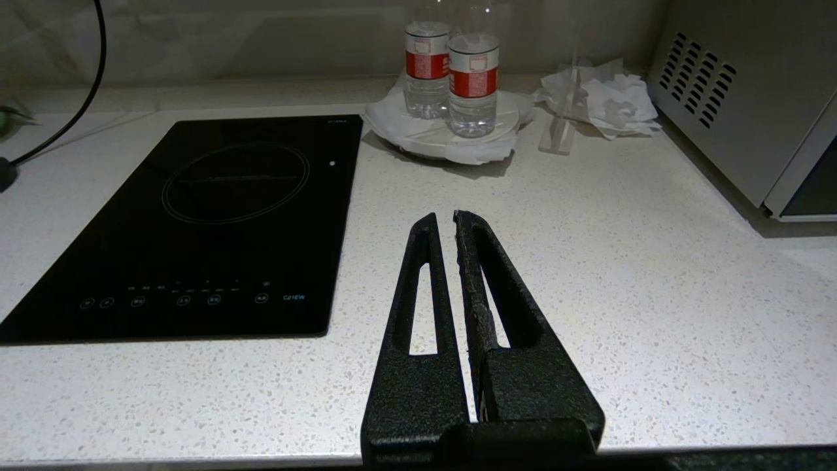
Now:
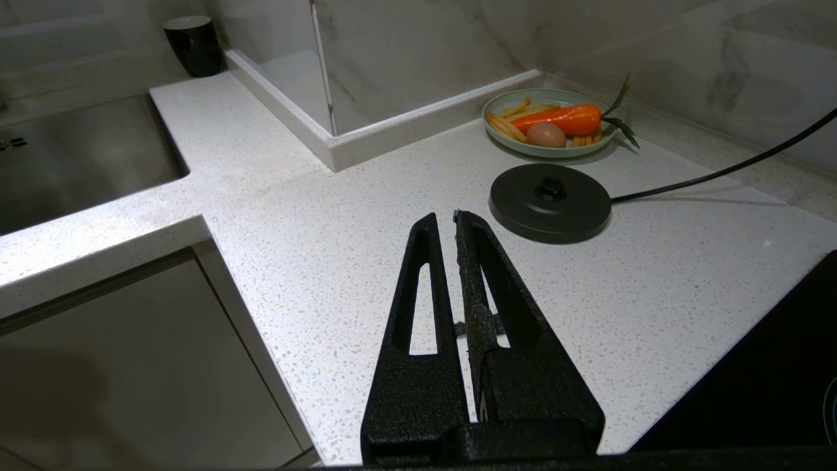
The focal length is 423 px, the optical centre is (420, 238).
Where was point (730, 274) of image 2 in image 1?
[438, 195]
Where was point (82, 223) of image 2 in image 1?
out of view
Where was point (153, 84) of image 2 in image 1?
out of view
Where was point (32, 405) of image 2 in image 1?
out of view
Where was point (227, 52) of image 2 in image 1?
out of view
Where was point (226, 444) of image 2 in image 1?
out of view
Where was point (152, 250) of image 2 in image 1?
out of view
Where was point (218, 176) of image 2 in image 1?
out of view
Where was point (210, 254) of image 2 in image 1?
out of view
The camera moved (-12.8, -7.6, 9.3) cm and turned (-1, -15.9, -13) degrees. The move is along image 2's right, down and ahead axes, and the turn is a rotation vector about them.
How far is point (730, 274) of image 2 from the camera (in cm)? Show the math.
Match in image 1: (438, 195)
Lens distortion: small
Corrected for the turn = (438, 195) rotated by (1, 15.9, 13) degrees = (570, 204)
Parallax in x = 570 - 730 = -160 px
Pixels from centre = 570 - 420 = 150 px
Depth = (focal length × move right - pixels from centre × move ahead) / parallax = (423 × (-12.8) - 150 × 9.3) / (-160) = (-5414.4 - 1395) / (-160) = -6809.4 / (-160) = 42.6 cm
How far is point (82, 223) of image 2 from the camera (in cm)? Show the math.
Match in image 1: out of view, so can't triangulate
Estimated depth ≈ 51.6 cm
